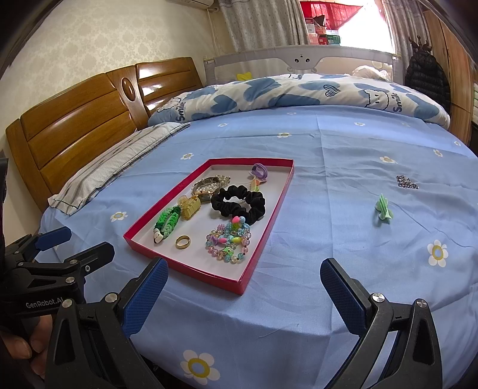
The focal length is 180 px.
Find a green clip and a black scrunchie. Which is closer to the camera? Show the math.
Green clip: at (382, 204), depth ~ 22.2 cm
Black scrunchie: at (254, 199), depth ~ 27.4 cm
Depths: 22.2 < 27.4
Answer: green clip
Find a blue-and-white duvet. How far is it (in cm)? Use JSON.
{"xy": [283, 334], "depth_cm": 13.2}
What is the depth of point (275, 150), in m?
0.473
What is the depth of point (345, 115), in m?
0.658
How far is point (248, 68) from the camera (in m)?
1.383
